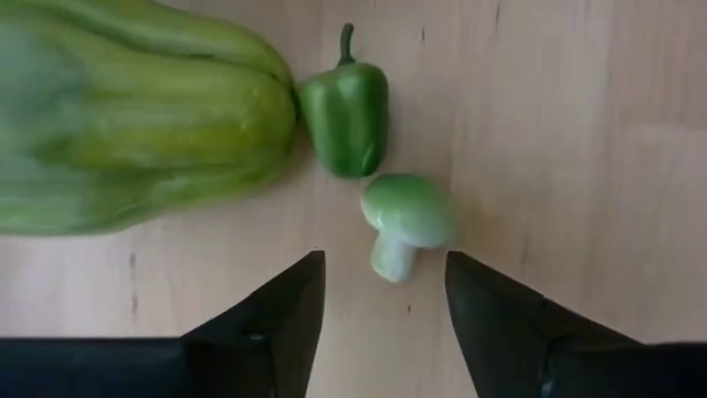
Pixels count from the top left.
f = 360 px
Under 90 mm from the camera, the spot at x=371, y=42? nope
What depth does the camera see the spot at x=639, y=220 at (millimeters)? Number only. 117
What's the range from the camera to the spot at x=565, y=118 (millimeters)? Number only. 116
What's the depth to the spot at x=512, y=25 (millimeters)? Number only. 115
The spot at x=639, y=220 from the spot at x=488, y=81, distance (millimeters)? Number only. 68
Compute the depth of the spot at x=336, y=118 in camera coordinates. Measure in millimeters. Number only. 98
